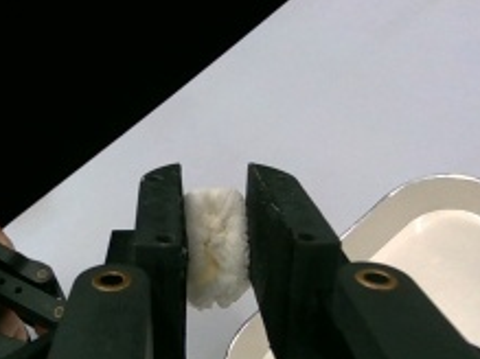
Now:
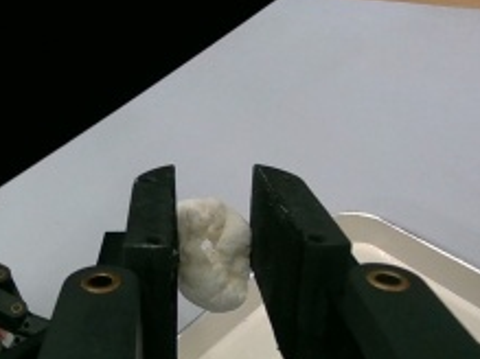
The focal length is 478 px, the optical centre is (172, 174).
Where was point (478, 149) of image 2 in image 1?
out of view
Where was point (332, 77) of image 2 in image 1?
[404, 33]
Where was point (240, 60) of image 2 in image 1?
[298, 29]
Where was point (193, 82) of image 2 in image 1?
[250, 58]
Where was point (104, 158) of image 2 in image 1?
[161, 146]
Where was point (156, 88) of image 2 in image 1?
[211, 70]
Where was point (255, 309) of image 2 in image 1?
hidden
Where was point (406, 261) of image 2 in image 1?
out of view
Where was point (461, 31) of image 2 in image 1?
out of view
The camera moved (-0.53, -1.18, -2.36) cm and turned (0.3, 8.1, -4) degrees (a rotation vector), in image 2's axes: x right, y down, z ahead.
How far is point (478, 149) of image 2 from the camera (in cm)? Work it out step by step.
Same point in image 1: out of view, so can't triangulate
Estimated depth ~ 28.0 cm
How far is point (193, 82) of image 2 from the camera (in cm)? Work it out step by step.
Same point in image 1: (250, 58)
Lens distortion: small
Without the rotation = (250, 58) rotated by (-0.3, -8.1, 4) degrees = (189, 66)
Disparity in y = 66 - 82 = -16 px
Pixels from centre = 66 - 174 = -108 px
Depth = (focal length * move down - pixels from centre * move ahead) / disparity = (478 * (-1.18) - (-108) * (-2.36)) / (-16) = (-564.04 - 254.88) / (-16) = -818.92 / (-16) = 51.2 cm
